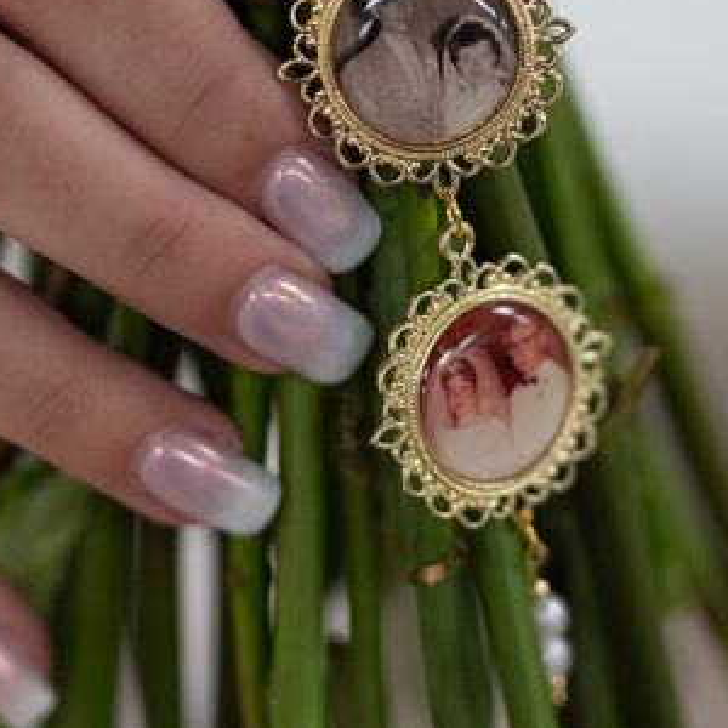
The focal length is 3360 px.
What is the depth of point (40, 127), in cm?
39.5
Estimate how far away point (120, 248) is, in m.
0.394
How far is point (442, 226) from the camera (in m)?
0.400
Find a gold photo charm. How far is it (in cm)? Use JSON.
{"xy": [440, 120], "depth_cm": 39.0}
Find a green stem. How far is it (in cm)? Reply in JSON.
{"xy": [447, 637], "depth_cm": 41.1}
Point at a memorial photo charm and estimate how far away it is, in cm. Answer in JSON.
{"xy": [425, 49], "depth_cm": 38.6}
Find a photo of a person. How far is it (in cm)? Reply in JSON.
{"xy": [425, 52], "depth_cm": 38.6}
